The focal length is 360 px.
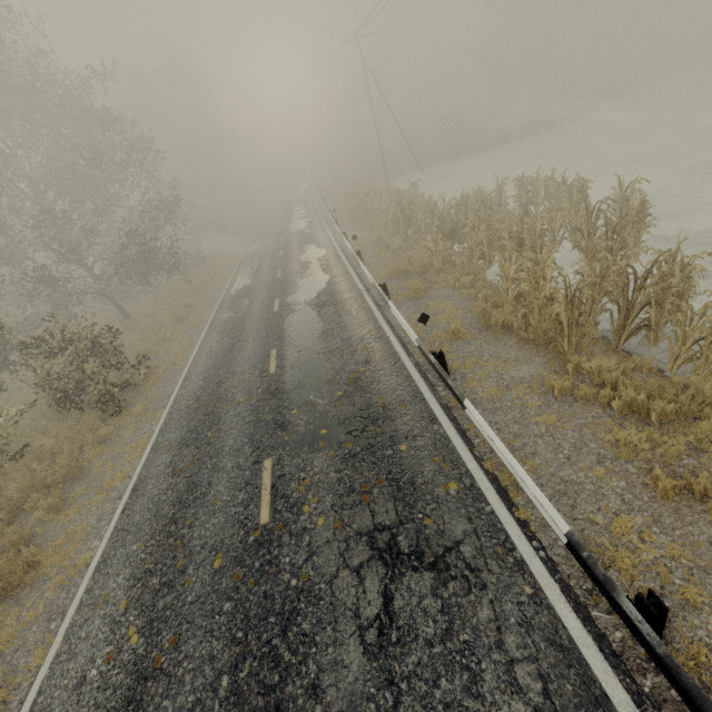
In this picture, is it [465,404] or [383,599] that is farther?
[465,404]

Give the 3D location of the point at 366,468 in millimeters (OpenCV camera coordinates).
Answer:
(190, 2033, 6410)

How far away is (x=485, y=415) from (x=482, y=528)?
239 centimetres

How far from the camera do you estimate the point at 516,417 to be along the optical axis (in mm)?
6562

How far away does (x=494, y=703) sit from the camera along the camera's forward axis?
3490 mm

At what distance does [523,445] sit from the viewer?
19.8 feet

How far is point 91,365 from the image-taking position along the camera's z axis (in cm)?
1151

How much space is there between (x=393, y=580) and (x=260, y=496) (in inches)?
118

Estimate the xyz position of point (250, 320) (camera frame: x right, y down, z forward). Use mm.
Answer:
(-4425, -1475, 14984)

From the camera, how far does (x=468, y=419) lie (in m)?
6.86

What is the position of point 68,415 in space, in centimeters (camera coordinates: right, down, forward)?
(-1114, 231, 1379)

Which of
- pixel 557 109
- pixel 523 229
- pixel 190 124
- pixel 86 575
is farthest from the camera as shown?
pixel 190 124

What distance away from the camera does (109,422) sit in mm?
11891

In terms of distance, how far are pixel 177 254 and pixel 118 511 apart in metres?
16.6

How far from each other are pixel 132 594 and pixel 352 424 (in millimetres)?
4681

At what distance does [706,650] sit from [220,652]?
17.8 ft

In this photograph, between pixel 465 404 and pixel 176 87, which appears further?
pixel 176 87

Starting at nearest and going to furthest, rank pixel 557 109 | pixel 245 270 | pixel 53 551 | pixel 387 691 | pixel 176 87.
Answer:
1. pixel 387 691
2. pixel 53 551
3. pixel 245 270
4. pixel 557 109
5. pixel 176 87

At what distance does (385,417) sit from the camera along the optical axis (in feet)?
24.3

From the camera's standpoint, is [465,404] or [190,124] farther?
[190,124]

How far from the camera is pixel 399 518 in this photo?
17.7 ft

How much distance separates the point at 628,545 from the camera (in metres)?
4.38
